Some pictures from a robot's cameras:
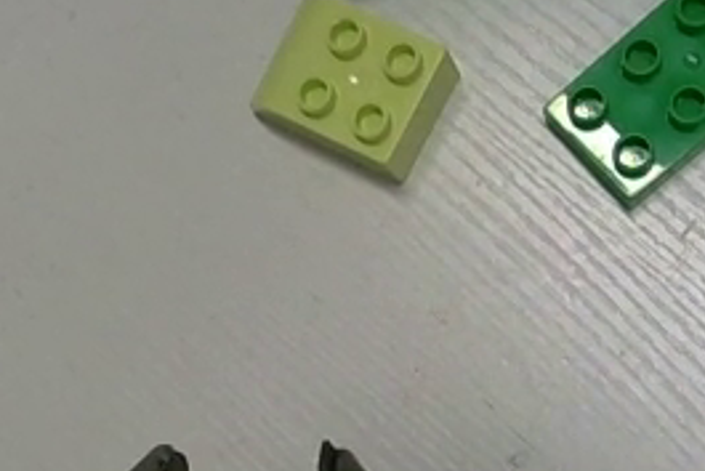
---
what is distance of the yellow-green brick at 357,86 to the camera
25.5 centimeters.
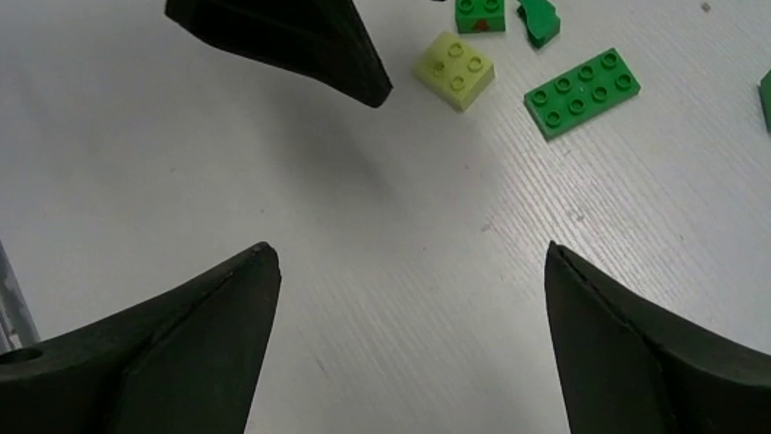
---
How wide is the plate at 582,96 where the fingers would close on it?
3.4 centimeters.
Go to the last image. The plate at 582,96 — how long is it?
6.4 centimeters.
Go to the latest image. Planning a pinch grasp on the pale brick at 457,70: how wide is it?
4.5 centimeters.
